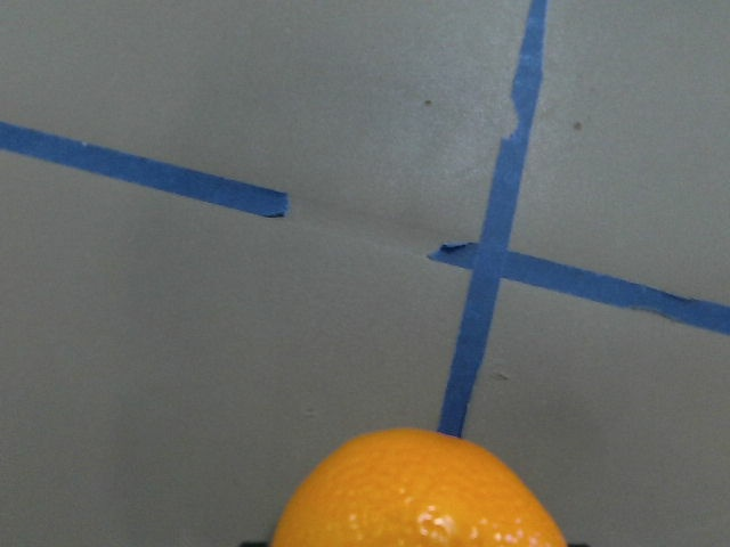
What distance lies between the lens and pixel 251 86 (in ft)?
0.63

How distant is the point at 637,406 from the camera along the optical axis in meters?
0.17

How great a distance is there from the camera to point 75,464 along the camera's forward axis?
16.5 cm

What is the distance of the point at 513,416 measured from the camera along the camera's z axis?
17.3 cm

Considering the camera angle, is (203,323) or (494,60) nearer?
(203,323)

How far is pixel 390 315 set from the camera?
0.18 m

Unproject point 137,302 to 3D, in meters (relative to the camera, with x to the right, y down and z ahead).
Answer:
(-0.076, 0.010, 0.175)

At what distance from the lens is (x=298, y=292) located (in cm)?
17.8

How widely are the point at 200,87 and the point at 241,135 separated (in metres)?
0.02

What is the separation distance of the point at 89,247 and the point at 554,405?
0.539ft

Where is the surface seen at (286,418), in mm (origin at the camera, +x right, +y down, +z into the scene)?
(-26, 47, 170)

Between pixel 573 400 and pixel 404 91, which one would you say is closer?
pixel 573 400

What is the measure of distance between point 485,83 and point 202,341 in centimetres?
13.7

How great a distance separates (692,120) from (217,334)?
18.9 cm

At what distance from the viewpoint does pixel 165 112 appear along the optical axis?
18.9 cm

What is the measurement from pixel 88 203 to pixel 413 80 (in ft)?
0.41

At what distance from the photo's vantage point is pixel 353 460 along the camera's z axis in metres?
0.15

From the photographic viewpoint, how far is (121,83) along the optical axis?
0.625 feet

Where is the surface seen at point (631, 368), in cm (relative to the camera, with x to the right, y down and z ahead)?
(8.9, 3.3, 17.7)

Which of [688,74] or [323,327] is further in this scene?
[688,74]

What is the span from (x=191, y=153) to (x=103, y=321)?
6.5 centimetres
